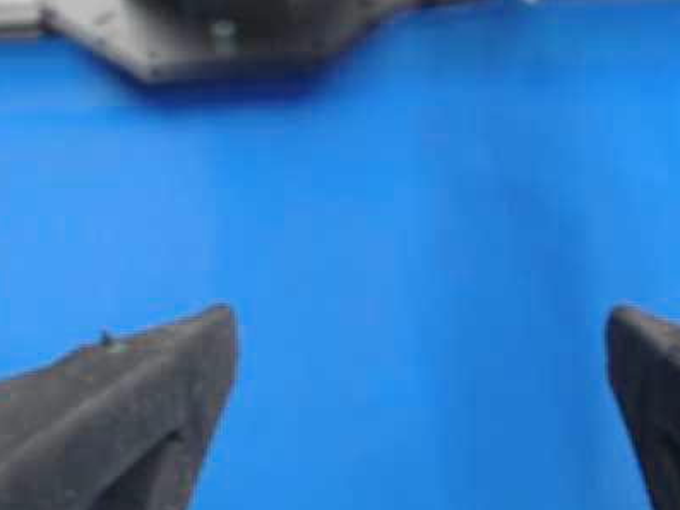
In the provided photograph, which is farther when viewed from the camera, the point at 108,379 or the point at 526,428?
the point at 526,428

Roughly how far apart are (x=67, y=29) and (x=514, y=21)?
8.63 inches

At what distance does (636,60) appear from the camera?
534mm

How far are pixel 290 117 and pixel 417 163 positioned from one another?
2.62 inches

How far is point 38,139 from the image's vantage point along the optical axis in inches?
20.22

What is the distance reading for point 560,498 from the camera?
38.2 cm

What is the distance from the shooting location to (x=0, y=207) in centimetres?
48.7

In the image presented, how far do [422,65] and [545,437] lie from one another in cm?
21.2

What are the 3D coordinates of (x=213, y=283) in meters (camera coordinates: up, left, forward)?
(-0.012, 0.052, 0.453)

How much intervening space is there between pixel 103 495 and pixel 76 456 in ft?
0.101

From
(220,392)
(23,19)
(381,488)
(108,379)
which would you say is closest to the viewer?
(108,379)

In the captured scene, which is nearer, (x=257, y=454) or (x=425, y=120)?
(x=257, y=454)

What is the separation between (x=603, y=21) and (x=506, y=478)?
0.256 m

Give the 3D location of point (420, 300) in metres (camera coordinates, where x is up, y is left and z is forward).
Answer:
(-0.018, -0.033, 0.443)

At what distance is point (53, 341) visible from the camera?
1.437ft

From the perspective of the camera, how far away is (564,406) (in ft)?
1.334

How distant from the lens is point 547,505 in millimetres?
381

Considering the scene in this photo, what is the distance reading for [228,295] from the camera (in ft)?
1.473

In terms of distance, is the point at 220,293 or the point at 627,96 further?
the point at 627,96

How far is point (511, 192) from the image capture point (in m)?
0.480

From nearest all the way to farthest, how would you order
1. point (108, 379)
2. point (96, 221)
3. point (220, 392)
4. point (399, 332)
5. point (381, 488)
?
1. point (108, 379)
2. point (220, 392)
3. point (381, 488)
4. point (399, 332)
5. point (96, 221)

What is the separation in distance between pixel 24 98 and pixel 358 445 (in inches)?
9.83

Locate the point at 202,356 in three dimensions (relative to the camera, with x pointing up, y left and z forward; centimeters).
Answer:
(-1.4, 1.9, 14.9)
